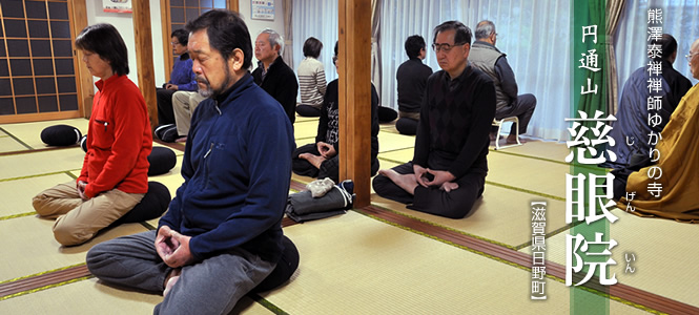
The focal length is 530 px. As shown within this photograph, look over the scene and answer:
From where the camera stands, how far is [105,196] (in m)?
2.62

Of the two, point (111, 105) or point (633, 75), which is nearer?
point (111, 105)

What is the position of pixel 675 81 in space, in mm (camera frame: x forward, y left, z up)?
(3631, -2227, 521)

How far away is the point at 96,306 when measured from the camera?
6.34ft

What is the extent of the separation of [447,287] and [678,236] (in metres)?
1.41

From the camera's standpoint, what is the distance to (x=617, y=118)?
13.7 ft

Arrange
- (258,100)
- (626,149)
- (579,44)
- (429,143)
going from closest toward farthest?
(258,100) → (429,143) → (626,149) → (579,44)

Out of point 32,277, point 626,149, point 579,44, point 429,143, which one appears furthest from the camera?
point 579,44

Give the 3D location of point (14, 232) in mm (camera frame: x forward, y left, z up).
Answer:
(2723, 1718, -385)

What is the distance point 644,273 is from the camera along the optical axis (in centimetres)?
224

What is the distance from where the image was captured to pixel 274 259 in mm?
1928

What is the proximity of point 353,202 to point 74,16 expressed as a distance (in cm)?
584

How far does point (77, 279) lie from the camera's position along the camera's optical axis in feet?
7.06

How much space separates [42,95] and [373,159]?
218 inches

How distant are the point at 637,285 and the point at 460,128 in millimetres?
1307

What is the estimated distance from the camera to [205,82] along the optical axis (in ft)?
5.82

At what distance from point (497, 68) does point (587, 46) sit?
117 centimetres

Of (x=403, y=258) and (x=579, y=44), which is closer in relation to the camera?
(x=403, y=258)

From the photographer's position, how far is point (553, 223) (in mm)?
2904

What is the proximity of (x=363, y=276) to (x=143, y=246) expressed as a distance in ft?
2.88

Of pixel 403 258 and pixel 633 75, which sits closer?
pixel 403 258

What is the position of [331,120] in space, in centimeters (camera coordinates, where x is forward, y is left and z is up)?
(382, 13, 27)

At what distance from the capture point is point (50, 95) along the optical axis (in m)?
7.27
